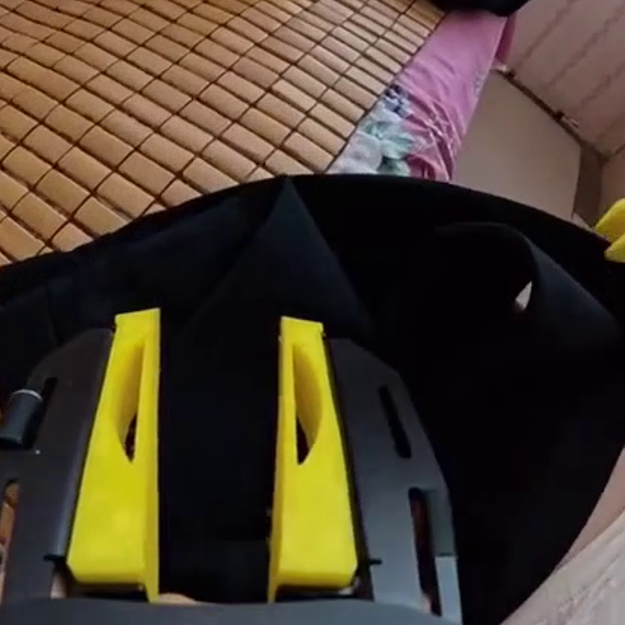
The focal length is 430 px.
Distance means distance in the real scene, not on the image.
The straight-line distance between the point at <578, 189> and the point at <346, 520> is 169.9 centimeters.
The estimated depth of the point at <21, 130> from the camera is 26.3 centimeters.
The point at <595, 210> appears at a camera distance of 137.5 centimeters.
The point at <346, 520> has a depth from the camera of 7.1 centimeters.
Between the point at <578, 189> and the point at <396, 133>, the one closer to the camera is the point at <396, 133>.
